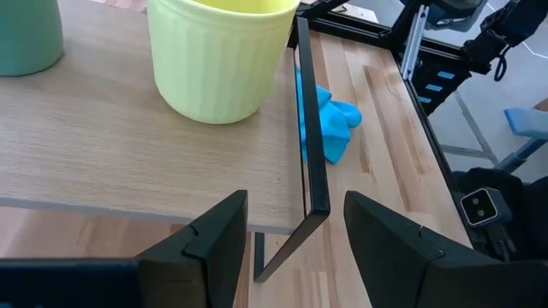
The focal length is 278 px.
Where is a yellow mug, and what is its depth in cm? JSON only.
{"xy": [221, 55], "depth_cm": 14.9}
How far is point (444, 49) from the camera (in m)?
0.695
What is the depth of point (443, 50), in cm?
69.4
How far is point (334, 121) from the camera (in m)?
0.407
